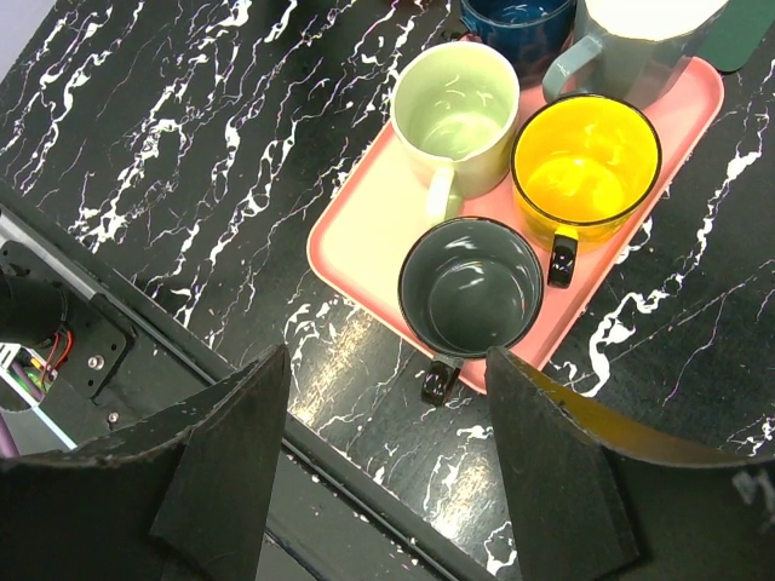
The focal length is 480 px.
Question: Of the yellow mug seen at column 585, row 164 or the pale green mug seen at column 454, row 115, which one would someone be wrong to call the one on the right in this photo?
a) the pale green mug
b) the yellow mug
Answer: a

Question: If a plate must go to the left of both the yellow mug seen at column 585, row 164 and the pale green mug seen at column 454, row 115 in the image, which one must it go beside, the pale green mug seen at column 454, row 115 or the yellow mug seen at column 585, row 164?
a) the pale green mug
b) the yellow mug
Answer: a

